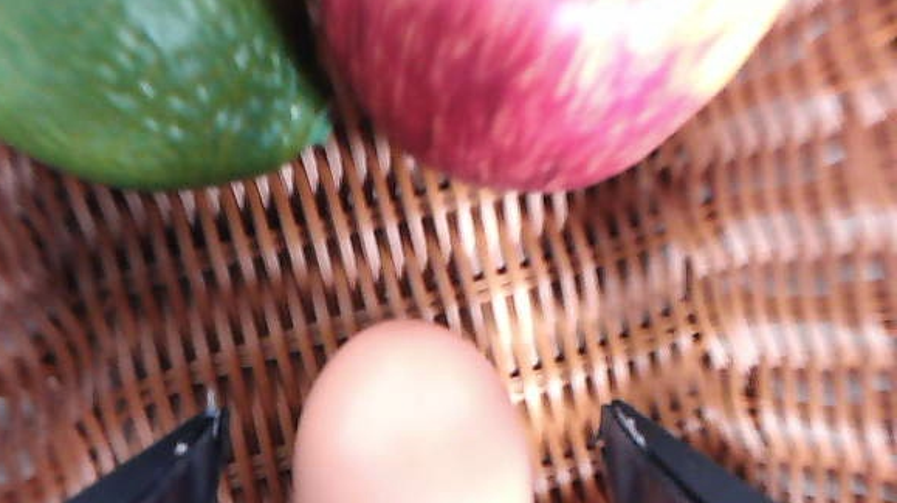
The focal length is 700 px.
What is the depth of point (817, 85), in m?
0.123
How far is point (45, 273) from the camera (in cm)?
14.2
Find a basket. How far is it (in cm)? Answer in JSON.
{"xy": [713, 288], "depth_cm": 15.2}
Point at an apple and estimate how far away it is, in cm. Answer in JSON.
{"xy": [527, 33], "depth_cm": 8.4}
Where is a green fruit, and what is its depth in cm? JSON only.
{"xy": [107, 28], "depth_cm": 9.7}
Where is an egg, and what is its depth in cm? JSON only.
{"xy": [412, 451], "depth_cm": 11.1}
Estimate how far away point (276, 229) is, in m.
0.151
